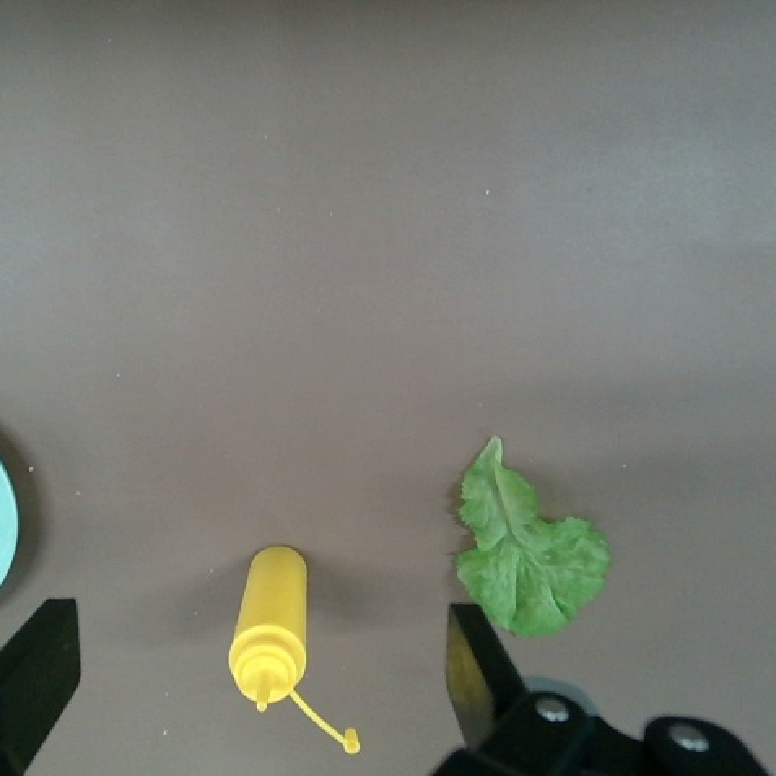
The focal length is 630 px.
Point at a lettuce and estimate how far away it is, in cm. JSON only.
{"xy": [527, 549], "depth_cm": 50.0}
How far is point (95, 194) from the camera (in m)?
0.47
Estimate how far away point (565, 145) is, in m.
0.47
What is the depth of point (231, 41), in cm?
45.8
